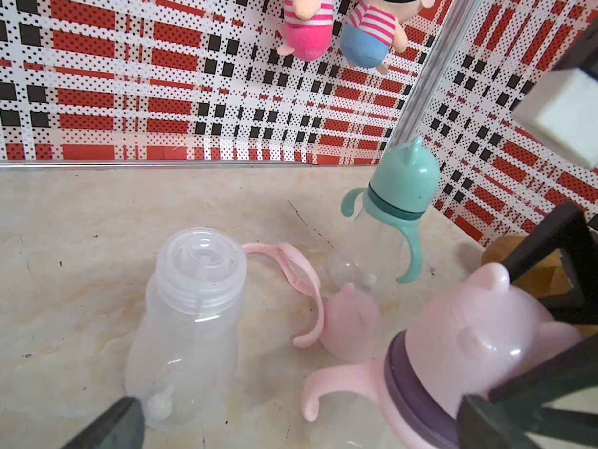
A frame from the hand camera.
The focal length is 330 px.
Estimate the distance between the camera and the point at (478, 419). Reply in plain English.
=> The distance between the lens and the point at (478, 419) is 85 millimeters.
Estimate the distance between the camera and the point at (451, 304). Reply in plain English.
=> The distance between the lens and the point at (451, 304) is 168 millimeters.
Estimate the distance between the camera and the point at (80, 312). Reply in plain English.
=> The distance between the lens and the point at (80, 312) is 290 millimeters.
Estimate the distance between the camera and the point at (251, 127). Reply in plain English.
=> The distance between the lens and the point at (251, 127) is 643 millimeters.
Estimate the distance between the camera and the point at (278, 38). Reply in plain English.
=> The distance between the lens and the point at (278, 38) is 563 millimeters.
